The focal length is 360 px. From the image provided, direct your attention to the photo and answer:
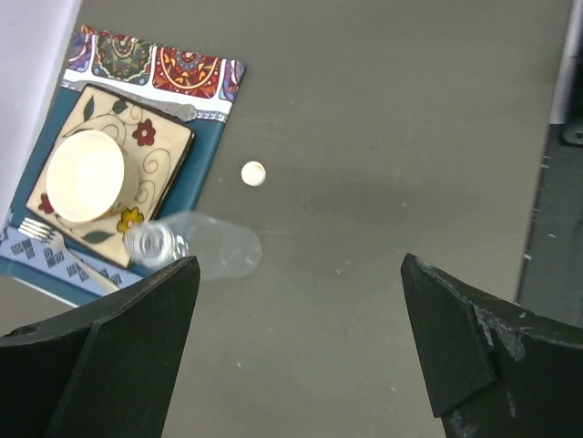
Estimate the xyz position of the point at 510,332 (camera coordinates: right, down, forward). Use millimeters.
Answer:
(46, 24, 75)

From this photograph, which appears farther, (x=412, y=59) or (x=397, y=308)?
(x=412, y=59)

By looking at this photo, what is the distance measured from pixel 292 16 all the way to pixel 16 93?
44.2 centimetres

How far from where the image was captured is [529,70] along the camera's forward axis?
0.41 metres

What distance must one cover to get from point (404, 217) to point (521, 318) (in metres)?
0.35

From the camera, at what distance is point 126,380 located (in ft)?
0.29

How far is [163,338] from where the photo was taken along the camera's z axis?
11.0 cm

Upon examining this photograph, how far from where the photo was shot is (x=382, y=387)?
401mm

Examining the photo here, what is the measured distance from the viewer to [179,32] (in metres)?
0.52

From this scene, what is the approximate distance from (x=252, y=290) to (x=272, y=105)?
0.24 metres

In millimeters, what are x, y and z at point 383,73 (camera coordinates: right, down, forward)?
(110, -185, 448)

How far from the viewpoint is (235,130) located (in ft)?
1.58

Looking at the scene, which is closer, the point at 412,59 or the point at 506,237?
the point at 506,237

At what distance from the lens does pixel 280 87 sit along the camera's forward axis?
477 millimetres

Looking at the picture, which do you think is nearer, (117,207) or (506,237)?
(506,237)

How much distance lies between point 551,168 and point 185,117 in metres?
0.46

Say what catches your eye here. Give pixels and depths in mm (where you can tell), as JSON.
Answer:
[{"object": "square plate", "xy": [164, 137], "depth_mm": 489}, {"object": "fork", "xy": [46, 240], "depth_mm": 523}, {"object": "loose white bottle cap", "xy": [253, 174], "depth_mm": 465}, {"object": "uncapped clear bottle", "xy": [196, 245]}]

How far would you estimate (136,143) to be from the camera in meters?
0.50
